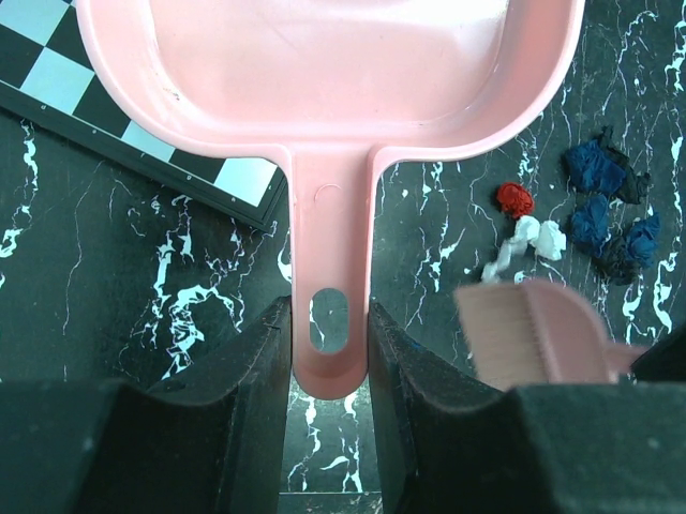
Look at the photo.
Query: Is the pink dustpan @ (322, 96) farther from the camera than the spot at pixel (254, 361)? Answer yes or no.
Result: Yes.
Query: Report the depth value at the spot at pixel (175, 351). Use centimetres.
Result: 31.9 centimeters.
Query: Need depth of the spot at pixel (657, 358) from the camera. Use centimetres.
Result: 25.7 centimeters.
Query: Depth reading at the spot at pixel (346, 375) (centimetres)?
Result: 14.1 centimeters.
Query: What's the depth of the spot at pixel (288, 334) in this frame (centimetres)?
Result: 12.4 centimeters.
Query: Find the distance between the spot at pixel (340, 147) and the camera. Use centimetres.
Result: 12.2 centimeters.
